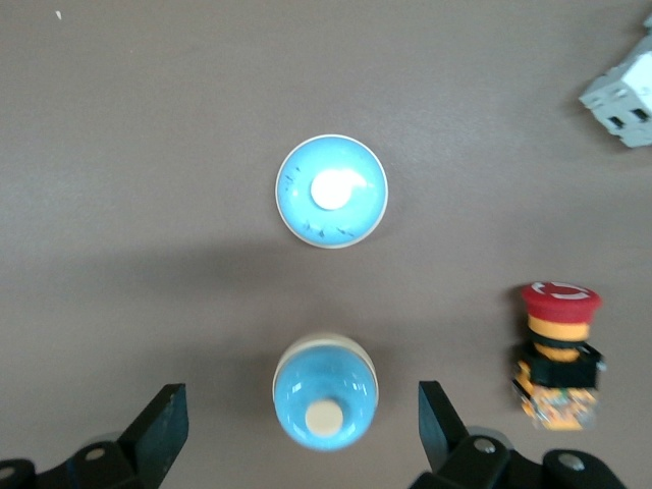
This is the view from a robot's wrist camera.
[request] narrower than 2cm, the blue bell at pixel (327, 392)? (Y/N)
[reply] N
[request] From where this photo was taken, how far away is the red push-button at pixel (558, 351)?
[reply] 20.7cm
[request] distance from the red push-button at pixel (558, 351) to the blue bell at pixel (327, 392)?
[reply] 12.4cm
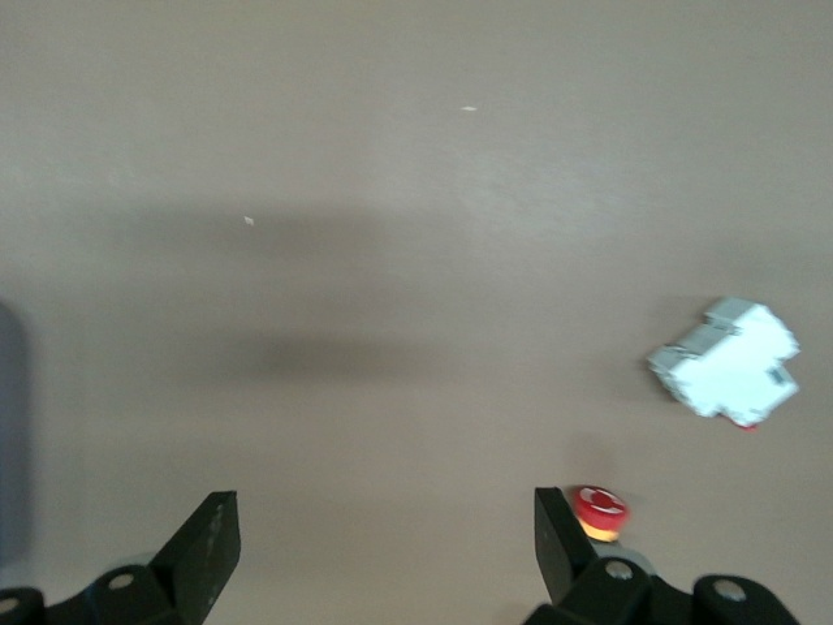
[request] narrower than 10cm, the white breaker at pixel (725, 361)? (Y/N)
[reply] Y
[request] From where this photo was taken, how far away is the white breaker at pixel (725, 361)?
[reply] 33.0cm
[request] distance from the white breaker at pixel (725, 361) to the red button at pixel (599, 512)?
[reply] 13.6cm
